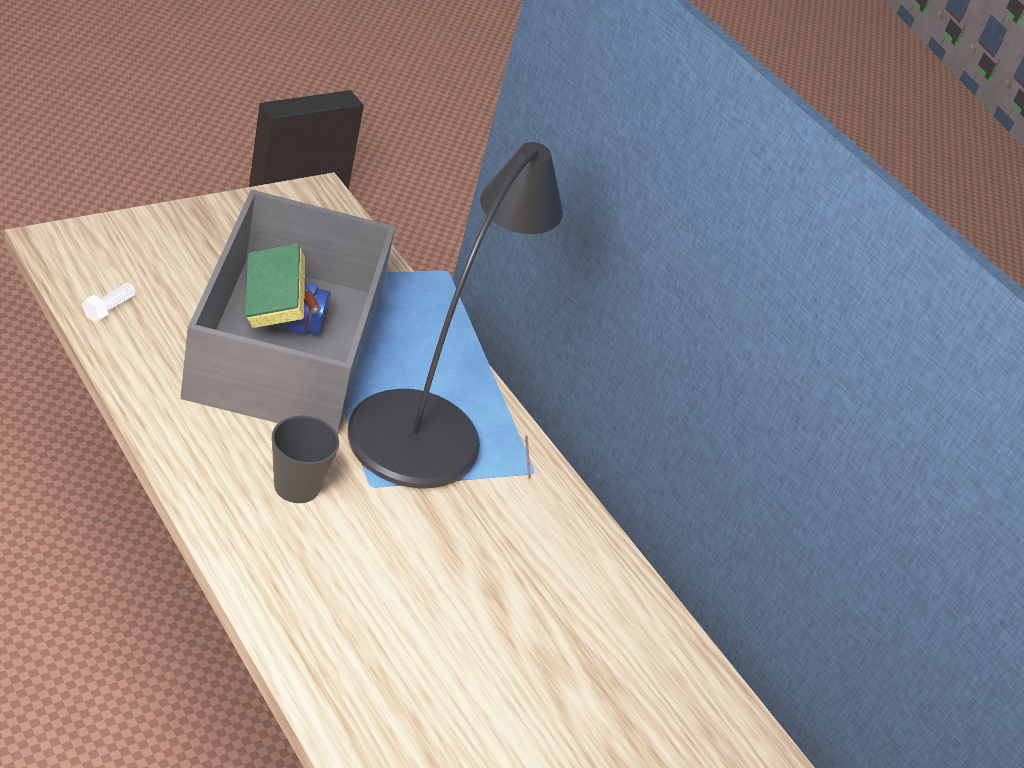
Depth to the battery located at (311,300), please. Reply in plain English.
=> 1.91 metres.
Distance of the spot at (408,417) from the lens? Reply in plain English.
=> Somewhere near 1.89 metres.
Please tell me the depth of the cup located at (305,448) as seen from the camera. Reply in plain English.
=> Estimated at 1.79 metres.
